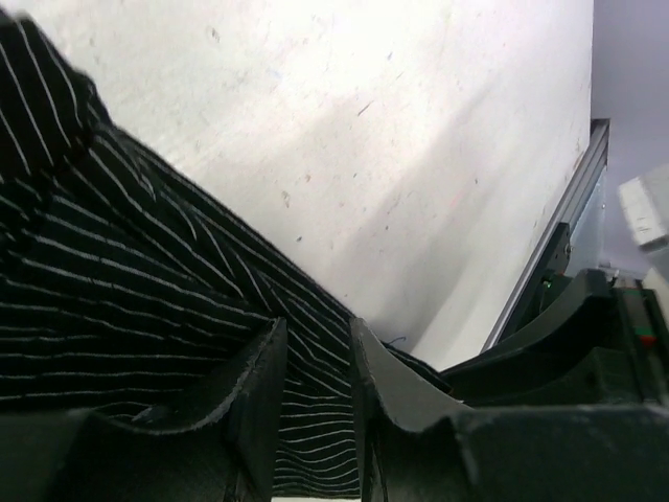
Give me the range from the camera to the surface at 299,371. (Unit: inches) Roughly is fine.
The surface at 299,371 sits about 7 inches away.
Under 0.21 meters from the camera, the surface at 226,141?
yes
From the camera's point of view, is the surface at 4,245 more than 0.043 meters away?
yes
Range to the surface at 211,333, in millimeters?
It's about 145 millimeters away.
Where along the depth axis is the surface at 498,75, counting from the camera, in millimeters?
Close to 300 millimeters.
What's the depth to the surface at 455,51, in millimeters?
Roughly 250 millimeters.
